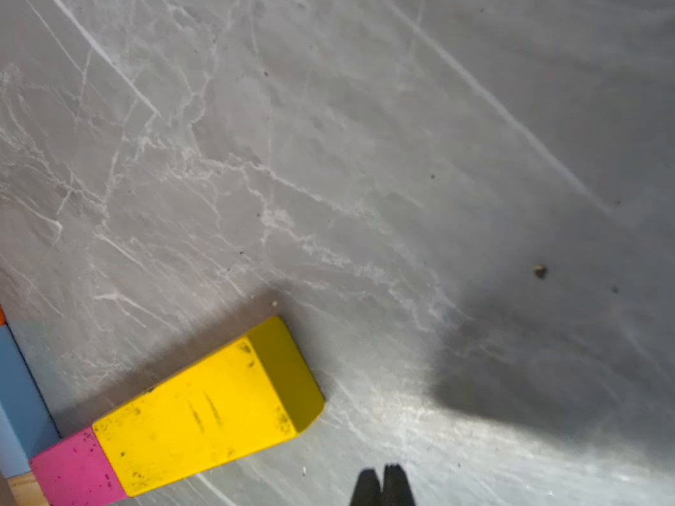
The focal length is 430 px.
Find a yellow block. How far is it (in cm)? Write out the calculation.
Position in the image: (242, 402)
Edges: (185, 370), (232, 460)
Apparent size = √((232 − 185)² + (460 − 370)²) = 102 px
Real size ≈ 2.9 cm
Depth = focal length × real size ÷ apparent size = 430 × 2.9 ÷ 102 = 12.2 cm
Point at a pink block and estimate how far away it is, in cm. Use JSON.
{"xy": [73, 470], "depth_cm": 16.8}
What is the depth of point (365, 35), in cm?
9.8
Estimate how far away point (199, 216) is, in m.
0.132
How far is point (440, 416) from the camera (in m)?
0.111
